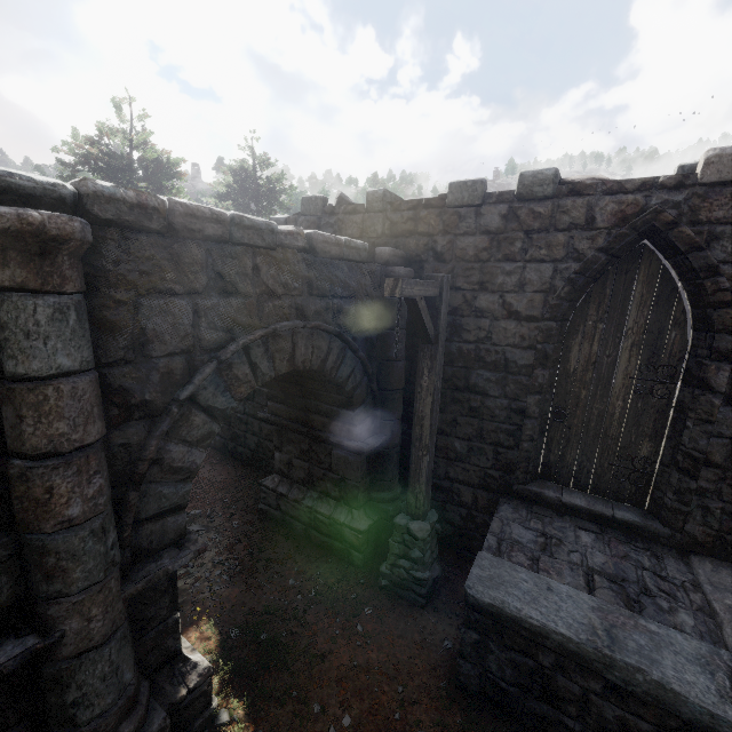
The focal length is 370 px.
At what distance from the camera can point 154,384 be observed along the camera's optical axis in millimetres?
3006

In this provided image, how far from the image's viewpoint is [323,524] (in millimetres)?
6367

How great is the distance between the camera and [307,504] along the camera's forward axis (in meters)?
6.51

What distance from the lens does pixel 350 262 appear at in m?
4.90

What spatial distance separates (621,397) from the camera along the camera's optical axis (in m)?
5.24

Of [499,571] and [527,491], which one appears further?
[527,491]

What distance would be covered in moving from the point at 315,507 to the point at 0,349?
203 inches

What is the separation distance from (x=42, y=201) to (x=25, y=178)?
0.14 meters

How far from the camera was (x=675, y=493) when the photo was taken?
4887 millimetres

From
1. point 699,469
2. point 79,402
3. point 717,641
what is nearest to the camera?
point 79,402

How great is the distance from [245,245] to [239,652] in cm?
483

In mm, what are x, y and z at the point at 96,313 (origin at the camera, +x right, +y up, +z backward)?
(-1882, 364, -2557)

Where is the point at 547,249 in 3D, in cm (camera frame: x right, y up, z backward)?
(251, 161, -507)

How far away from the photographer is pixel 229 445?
30.5ft

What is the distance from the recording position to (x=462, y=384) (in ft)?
20.0

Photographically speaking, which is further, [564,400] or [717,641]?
[564,400]

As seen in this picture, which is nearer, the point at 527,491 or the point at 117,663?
the point at 117,663

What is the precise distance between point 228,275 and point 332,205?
15.1 ft

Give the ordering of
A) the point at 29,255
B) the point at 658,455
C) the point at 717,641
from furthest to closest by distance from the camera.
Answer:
the point at 658,455 > the point at 717,641 > the point at 29,255

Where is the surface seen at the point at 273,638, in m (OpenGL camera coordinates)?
(-1.18, -3.48, -4.67)

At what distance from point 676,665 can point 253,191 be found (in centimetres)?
2436

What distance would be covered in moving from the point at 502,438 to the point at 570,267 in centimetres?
276

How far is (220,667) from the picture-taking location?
4.25 meters
